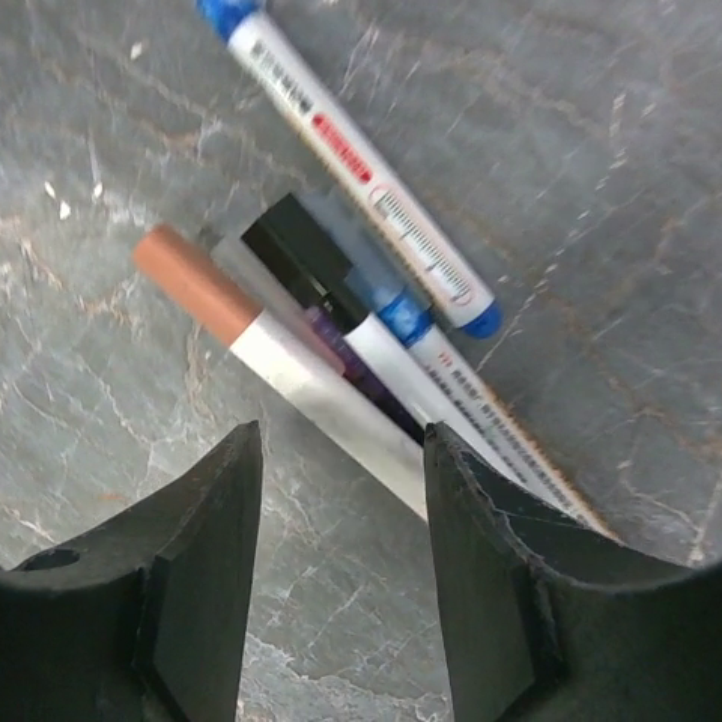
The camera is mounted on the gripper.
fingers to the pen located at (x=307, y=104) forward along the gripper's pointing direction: 5.8 cm
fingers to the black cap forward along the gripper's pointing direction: 3.2 cm
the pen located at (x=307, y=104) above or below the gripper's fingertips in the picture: above
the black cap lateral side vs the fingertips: left
